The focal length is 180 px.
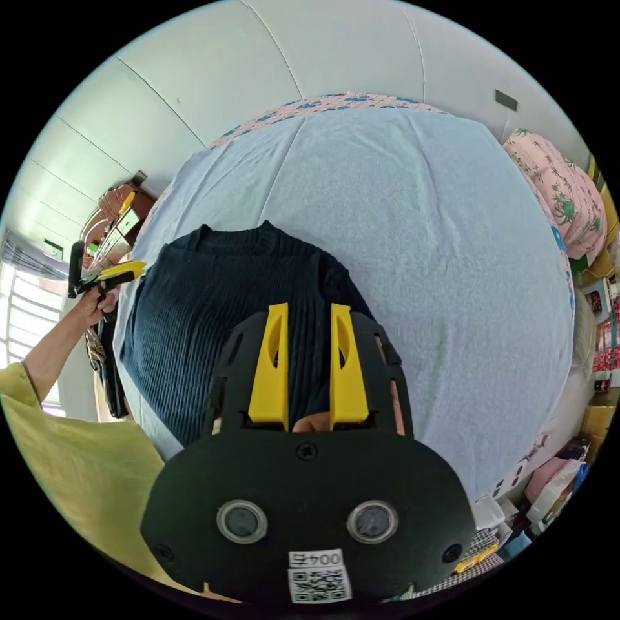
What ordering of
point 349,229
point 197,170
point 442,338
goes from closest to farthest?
point 442,338 → point 349,229 → point 197,170

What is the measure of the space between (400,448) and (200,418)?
30.2 cm

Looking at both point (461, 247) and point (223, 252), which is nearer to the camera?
point (461, 247)

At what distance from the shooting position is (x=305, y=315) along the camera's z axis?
22.4cm

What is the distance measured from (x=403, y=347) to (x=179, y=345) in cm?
35.9

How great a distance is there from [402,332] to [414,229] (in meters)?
0.16

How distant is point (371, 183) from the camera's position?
0.27m

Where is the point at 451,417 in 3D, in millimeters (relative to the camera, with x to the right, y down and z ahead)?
(178, 132, 163)

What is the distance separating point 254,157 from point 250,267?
420mm

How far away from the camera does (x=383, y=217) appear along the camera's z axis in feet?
0.81

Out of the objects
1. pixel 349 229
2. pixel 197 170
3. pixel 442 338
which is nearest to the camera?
pixel 442 338

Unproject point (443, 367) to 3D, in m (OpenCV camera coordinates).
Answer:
(0.165, 0.066, 0.181)

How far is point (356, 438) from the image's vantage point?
48 mm

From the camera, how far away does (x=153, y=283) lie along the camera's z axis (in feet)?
1.20

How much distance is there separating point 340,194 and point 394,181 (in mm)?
108

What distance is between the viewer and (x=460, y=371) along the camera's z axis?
0.17 metres

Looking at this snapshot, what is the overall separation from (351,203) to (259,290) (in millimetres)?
211

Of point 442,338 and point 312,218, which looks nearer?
point 442,338

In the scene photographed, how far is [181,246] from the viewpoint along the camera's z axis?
14.33 inches

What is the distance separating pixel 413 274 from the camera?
0.709 feet

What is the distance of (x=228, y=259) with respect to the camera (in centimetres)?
30.1

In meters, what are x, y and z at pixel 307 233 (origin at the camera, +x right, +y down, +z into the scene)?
(-0.005, -0.131, 0.278)

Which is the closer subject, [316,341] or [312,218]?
[316,341]
